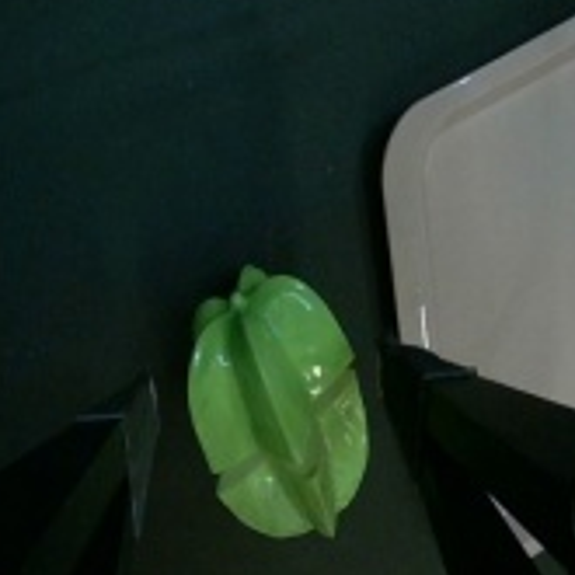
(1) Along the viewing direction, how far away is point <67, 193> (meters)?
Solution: 0.166 meters.
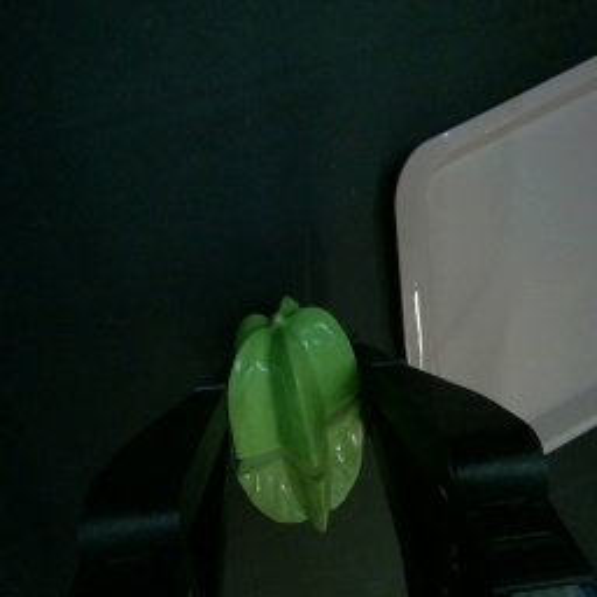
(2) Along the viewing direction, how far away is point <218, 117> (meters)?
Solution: 0.143 meters.
